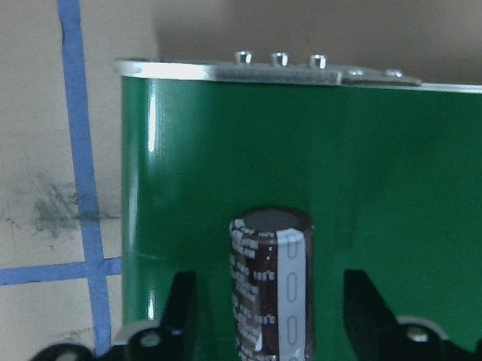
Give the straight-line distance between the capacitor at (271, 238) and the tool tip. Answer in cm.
2.5 centimeters
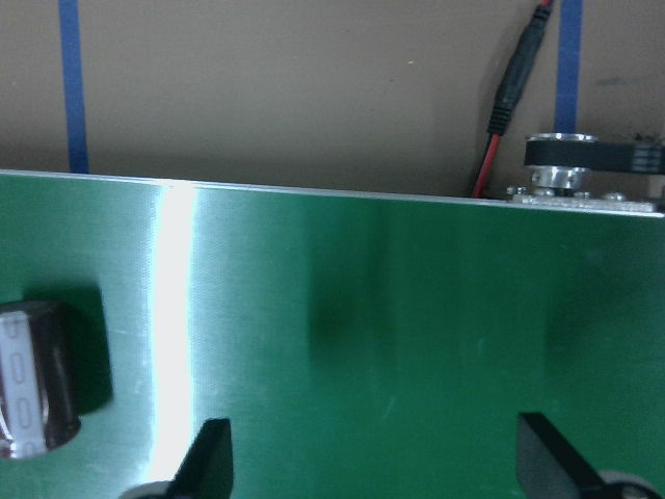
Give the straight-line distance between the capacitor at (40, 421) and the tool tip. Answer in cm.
12.2 centimeters
